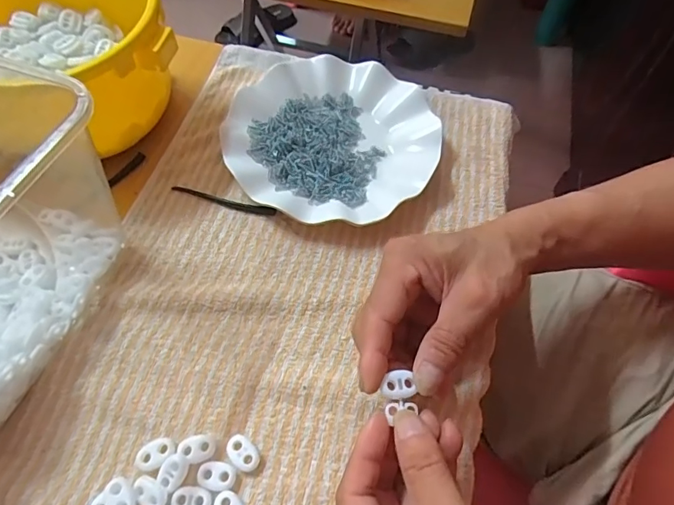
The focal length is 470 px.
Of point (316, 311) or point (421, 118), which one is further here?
point (421, 118)

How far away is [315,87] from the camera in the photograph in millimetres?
436

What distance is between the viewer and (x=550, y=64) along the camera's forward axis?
1.388 metres

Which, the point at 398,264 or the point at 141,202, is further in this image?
the point at 141,202

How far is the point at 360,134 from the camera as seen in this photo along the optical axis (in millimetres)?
416

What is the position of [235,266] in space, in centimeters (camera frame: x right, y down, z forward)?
(-7.7, 1.1, 35.5)

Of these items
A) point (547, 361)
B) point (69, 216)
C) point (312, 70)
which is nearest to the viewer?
point (69, 216)

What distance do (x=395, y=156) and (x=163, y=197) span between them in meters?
0.198

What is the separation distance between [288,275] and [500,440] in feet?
0.805

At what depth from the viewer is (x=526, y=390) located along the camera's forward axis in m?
0.395

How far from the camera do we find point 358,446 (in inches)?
9.84

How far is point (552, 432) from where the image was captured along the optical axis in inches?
15.46

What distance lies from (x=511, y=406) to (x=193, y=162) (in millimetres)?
342

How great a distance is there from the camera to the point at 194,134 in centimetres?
41.7

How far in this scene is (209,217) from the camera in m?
0.375

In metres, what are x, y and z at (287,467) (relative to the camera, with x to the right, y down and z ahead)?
(-0.030, 0.130, 0.290)

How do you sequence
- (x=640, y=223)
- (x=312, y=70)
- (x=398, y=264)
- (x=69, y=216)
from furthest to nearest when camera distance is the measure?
(x=312, y=70) → (x=69, y=216) → (x=640, y=223) → (x=398, y=264)

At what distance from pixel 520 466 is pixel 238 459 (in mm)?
275

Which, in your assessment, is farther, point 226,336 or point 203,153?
point 203,153

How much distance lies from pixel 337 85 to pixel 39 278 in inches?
11.60

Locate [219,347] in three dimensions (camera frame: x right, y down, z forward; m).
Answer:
(-0.080, 0.065, 0.323)

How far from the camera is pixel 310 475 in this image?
287mm

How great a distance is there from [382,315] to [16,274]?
0.880ft
